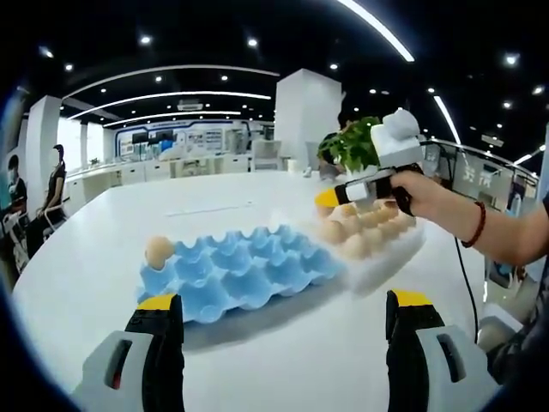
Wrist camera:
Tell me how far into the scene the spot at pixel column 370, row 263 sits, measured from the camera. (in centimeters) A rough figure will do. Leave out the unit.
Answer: 22
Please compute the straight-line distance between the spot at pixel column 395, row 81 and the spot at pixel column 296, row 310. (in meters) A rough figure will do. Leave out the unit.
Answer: 4.54
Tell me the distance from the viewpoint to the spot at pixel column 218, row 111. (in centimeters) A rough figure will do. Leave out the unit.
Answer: 550
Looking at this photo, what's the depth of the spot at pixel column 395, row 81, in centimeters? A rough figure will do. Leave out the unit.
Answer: 264
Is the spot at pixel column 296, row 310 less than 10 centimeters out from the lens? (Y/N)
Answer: N.
